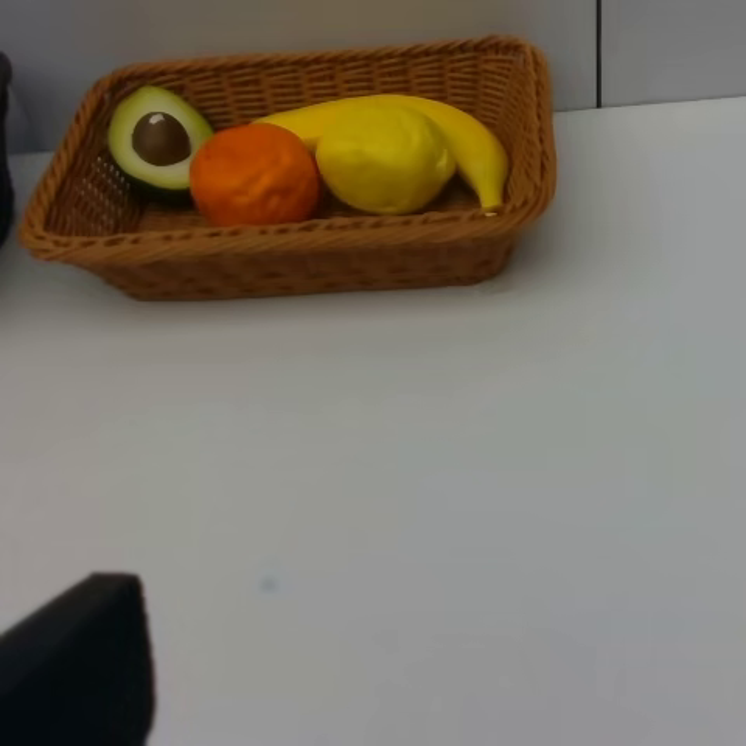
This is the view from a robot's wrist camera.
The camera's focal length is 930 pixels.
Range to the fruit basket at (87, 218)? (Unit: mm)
564 mm
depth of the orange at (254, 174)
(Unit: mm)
538 mm
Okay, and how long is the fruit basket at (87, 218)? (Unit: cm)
29.6 cm
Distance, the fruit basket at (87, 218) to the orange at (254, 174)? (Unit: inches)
4.3 in
